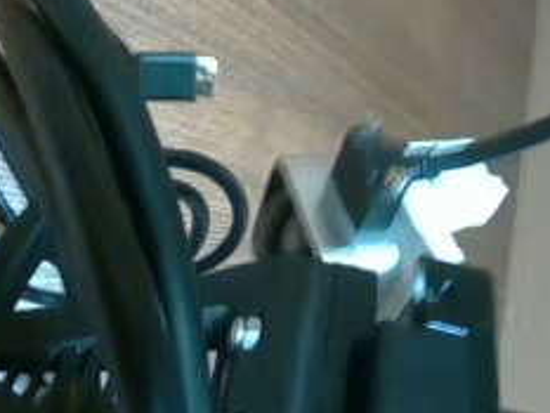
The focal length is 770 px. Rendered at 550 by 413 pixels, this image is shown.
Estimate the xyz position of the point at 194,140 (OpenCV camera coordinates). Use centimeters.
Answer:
(-4.0, -3.2, 37.1)

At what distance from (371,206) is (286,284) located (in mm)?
51

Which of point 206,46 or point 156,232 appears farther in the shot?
point 206,46

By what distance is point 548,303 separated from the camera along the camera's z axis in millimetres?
877

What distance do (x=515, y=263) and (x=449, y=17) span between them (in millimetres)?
344

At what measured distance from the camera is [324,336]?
0.459 ft

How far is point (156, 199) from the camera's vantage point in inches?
2.98

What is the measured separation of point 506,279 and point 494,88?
23.2 centimetres

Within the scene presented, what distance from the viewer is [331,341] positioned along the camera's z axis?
14.1cm

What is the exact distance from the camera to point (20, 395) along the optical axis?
5.39 inches

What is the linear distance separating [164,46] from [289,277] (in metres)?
0.224

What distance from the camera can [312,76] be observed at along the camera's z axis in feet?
1.544

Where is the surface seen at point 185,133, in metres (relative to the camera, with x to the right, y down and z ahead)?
(-0.044, -0.035, 0.365)

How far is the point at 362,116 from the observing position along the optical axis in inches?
21.07

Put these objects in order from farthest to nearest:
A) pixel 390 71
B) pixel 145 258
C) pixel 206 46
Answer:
pixel 390 71, pixel 206 46, pixel 145 258

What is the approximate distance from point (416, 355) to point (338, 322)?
0.054ft

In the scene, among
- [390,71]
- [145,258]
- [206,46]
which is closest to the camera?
[145,258]

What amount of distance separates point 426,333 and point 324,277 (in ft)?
0.071

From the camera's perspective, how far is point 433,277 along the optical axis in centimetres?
14.6

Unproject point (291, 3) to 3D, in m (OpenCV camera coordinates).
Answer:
(0.008, -0.115, 0.442)

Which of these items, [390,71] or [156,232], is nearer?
[156,232]

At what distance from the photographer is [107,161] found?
76 millimetres

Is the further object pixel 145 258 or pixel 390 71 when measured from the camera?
pixel 390 71
